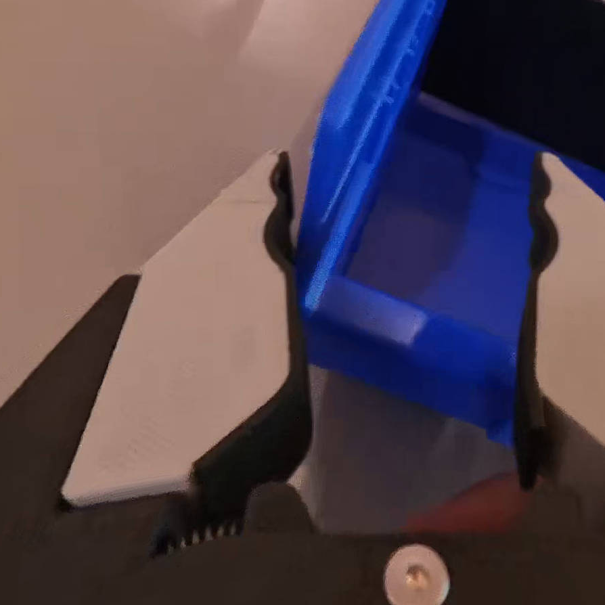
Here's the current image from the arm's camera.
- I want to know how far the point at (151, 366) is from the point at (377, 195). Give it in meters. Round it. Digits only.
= 0.14
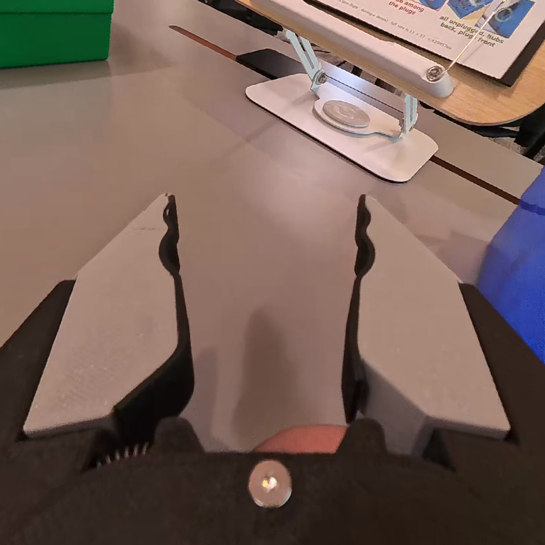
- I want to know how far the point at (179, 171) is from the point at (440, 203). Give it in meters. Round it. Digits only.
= 0.27
